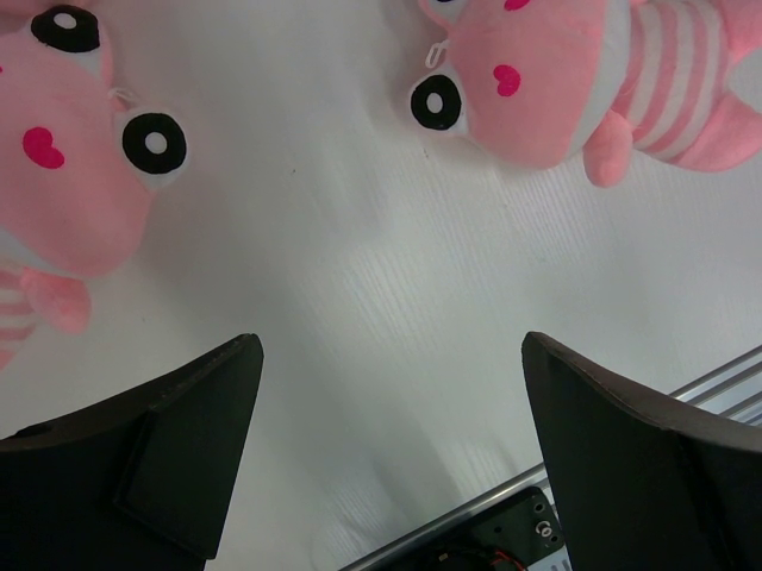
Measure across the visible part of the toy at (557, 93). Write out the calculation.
Physical span: about 18.3 cm
Edges: (412, 93), (732, 93)
Apparent span = 732 - 412 = 320 px
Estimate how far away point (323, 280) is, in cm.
31.7
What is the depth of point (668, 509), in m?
0.070
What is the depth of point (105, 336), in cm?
30.3
